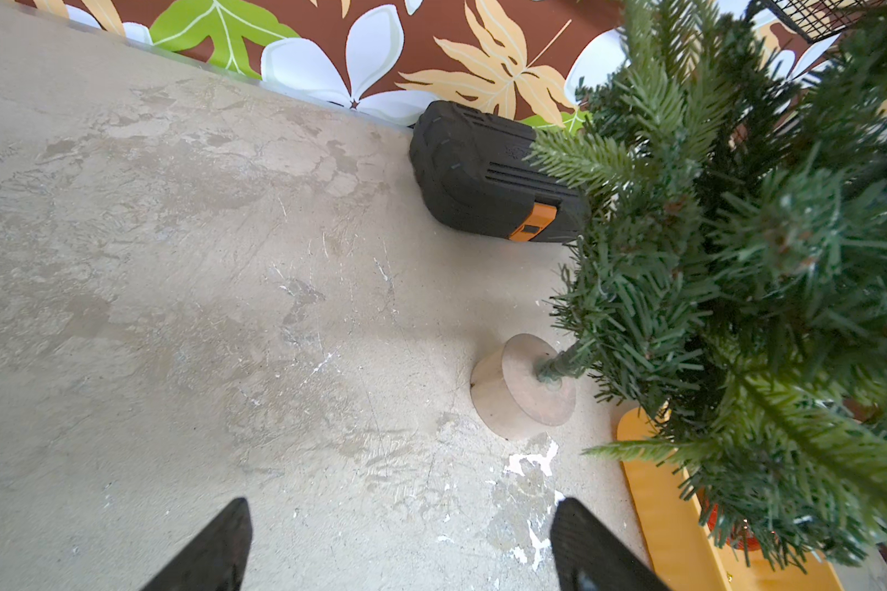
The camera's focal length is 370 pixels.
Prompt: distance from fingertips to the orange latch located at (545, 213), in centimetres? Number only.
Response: 40.1

